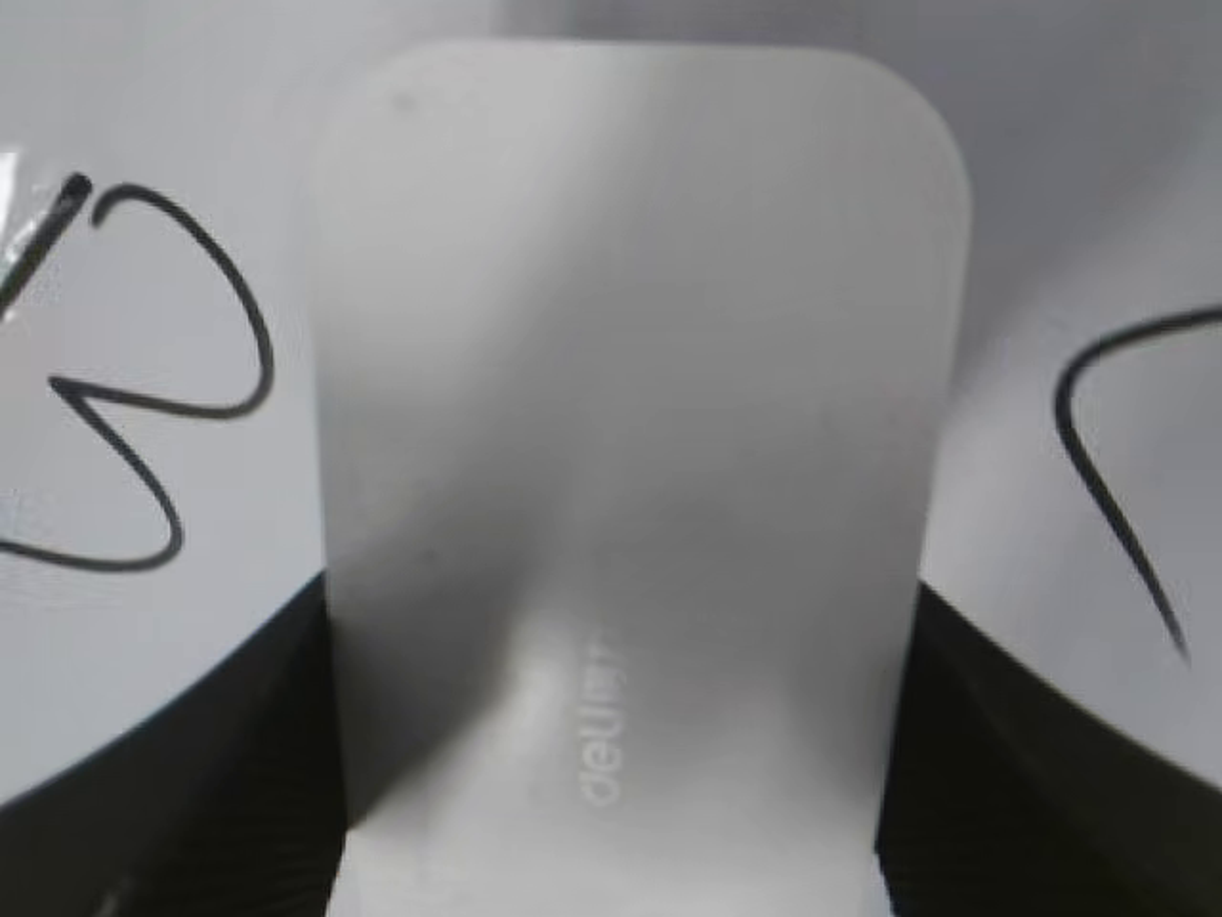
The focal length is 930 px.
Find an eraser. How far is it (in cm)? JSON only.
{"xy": [640, 480], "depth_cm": 9.2}
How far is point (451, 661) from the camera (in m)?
0.098
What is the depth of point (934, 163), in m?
0.083
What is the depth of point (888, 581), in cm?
9.4
